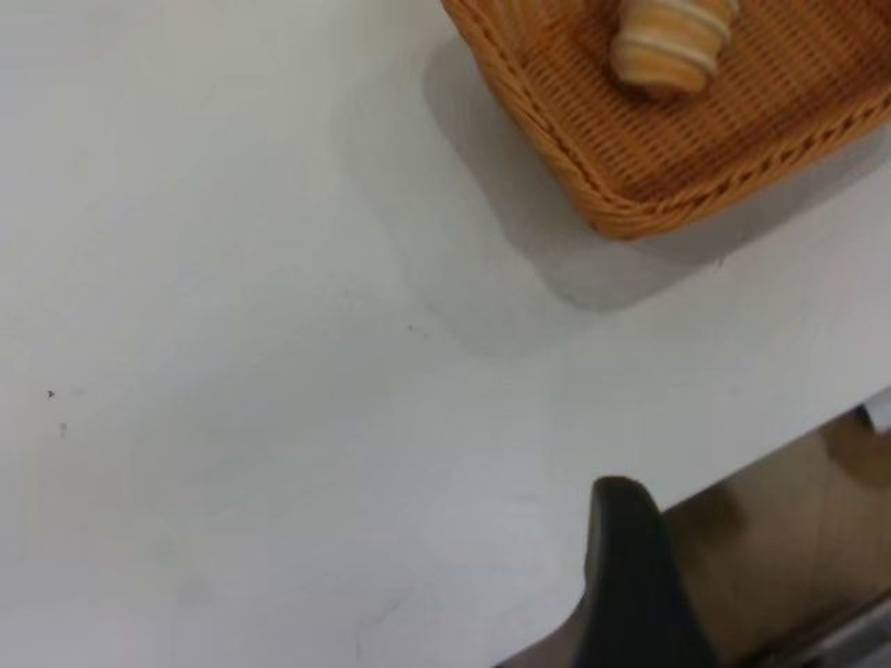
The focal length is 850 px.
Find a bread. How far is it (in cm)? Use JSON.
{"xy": [668, 49], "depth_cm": 46.2}
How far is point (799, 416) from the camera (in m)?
0.433
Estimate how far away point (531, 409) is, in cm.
43.3
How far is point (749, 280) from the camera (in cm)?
46.4
